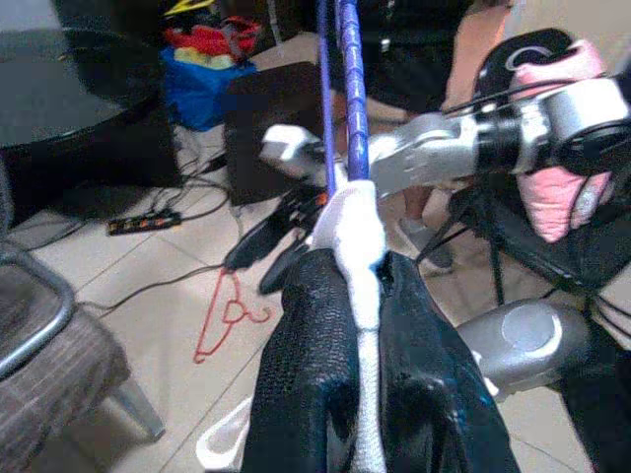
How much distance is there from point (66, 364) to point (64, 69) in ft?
3.282

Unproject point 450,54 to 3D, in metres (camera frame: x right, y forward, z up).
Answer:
(0.335, 1.000, 0.465)

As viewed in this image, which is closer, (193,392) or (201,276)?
(193,392)

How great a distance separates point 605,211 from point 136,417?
1.161 m

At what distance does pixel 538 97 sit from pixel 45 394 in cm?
69.8

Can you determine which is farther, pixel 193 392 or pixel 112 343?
pixel 193 392

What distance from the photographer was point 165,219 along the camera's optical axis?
51.98 inches

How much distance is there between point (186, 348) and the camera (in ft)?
3.400

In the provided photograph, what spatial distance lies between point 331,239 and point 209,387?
99.8cm

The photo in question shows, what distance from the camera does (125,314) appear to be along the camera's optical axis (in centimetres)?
108.2

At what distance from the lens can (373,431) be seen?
64 millimetres

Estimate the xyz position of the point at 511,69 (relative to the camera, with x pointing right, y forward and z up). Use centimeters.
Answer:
(41.1, 84.0, 36.0)

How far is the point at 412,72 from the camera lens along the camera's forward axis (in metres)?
1.007

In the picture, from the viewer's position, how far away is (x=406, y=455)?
0.197 ft

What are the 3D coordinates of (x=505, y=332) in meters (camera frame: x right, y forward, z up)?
(0.203, 0.430, -0.102)

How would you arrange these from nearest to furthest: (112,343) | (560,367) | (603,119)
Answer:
1. (603,119)
2. (560,367)
3. (112,343)

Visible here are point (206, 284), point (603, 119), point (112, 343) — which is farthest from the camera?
point (206, 284)

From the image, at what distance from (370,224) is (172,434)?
98.6 centimetres

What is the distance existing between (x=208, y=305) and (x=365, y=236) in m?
1.117

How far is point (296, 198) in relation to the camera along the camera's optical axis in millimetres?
350

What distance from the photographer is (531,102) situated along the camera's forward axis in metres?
0.330

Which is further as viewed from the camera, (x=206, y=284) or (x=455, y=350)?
(x=206, y=284)

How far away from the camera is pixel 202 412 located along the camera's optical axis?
93.3 centimetres
